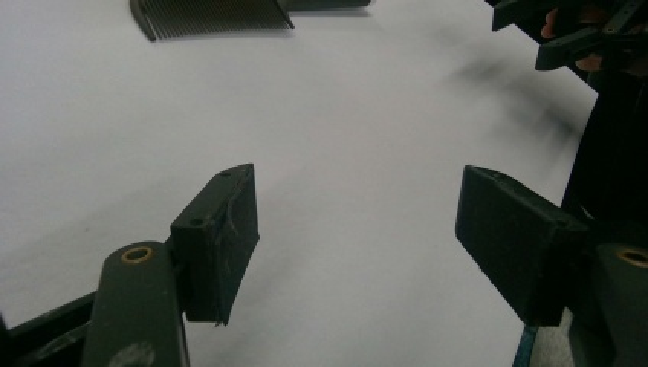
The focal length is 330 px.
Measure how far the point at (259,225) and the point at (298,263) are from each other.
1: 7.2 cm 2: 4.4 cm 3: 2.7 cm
3
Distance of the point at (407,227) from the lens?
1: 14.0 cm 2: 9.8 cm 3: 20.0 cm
3
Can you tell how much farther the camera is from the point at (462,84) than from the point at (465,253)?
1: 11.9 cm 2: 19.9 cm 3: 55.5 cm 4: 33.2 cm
1
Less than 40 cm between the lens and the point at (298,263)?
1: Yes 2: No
1
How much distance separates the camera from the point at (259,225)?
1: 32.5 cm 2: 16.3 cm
2
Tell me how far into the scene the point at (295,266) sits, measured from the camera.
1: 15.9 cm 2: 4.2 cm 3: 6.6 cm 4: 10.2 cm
1
